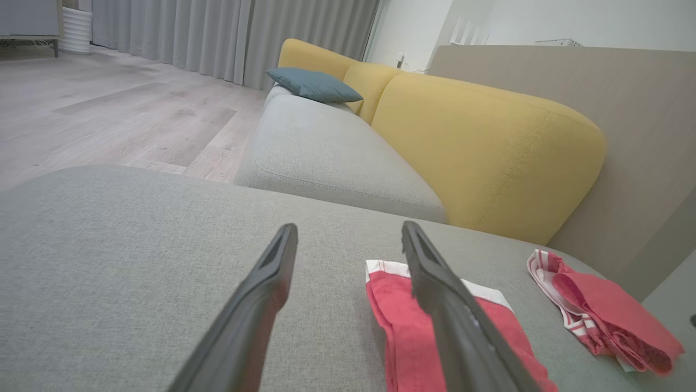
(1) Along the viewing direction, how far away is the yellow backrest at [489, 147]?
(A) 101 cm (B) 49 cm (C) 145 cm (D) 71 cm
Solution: D
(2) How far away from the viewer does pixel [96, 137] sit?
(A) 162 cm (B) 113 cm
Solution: B
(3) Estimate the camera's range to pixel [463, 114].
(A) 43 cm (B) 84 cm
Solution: B
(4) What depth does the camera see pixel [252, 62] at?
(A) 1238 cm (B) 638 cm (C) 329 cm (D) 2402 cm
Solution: C
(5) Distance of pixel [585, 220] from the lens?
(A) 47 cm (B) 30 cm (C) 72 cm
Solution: C
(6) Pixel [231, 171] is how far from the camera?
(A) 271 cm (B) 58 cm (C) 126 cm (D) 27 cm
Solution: C
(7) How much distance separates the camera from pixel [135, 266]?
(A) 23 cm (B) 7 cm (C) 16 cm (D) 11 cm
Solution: A
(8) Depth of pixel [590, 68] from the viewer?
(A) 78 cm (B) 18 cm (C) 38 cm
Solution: A
